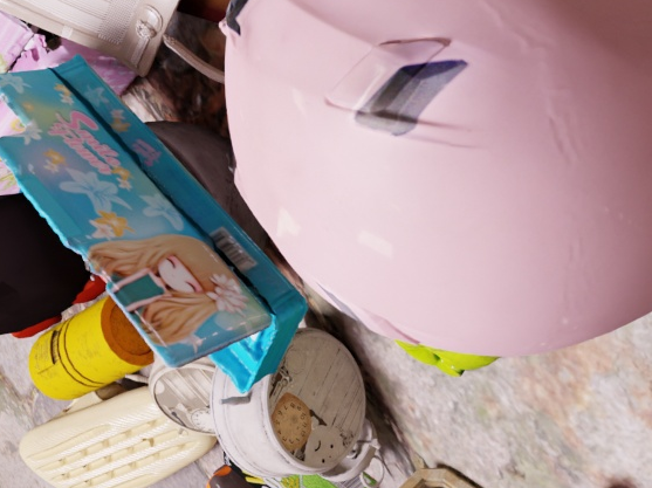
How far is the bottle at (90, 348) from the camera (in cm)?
96.6
